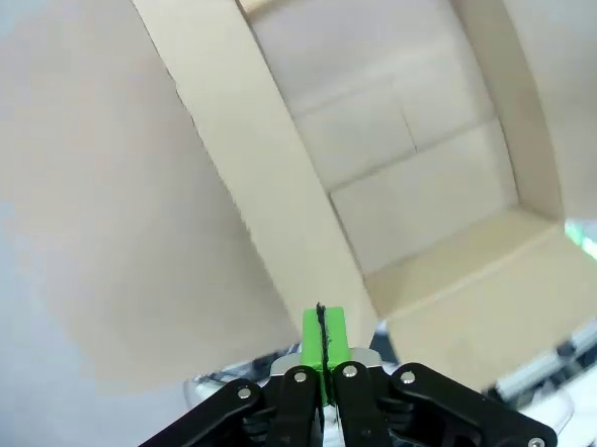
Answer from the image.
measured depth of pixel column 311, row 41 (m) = 0.39
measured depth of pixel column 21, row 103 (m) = 0.39
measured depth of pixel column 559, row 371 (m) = 0.73
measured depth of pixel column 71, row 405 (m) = 0.56
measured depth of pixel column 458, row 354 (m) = 0.31
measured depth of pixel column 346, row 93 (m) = 0.41
